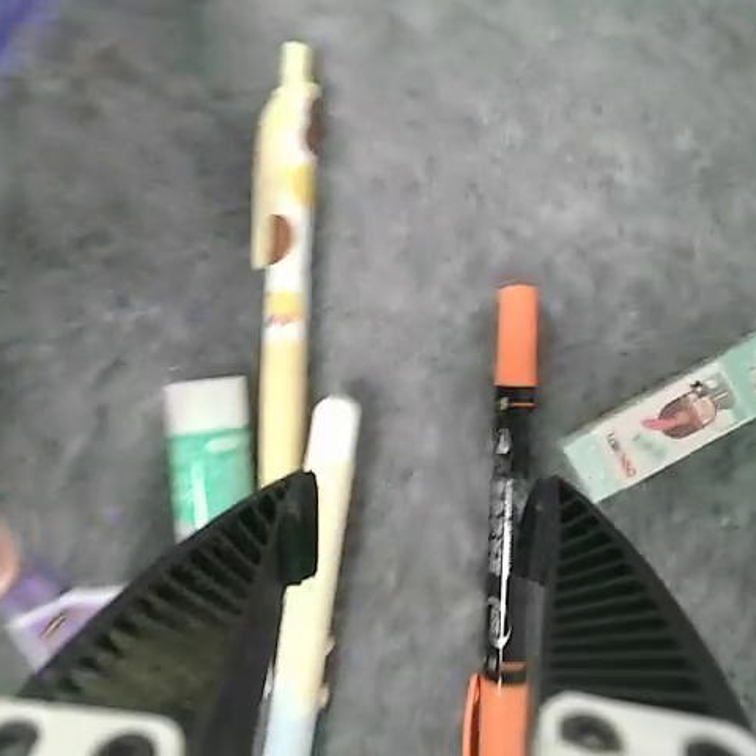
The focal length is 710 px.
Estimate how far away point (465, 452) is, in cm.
19.2
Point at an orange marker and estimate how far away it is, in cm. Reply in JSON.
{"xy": [507, 457], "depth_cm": 18.4}
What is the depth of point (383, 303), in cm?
19.5
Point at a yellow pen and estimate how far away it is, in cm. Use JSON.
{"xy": [281, 237], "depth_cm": 18.8}
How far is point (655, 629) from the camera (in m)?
0.090
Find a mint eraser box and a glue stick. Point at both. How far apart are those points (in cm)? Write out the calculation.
Mint eraser box: pixel (685, 413), depth ≈ 17.3 cm
Glue stick: pixel (208, 457), depth ≈ 18.3 cm
Gap in the image plane ≈ 11.9 cm
Depth gap = 18.3 − 17.3 = 1.0 cm
Distance = √(gap in the image plane² + depth gap²) = √(11.9² + 1.0²) = 11.9 cm
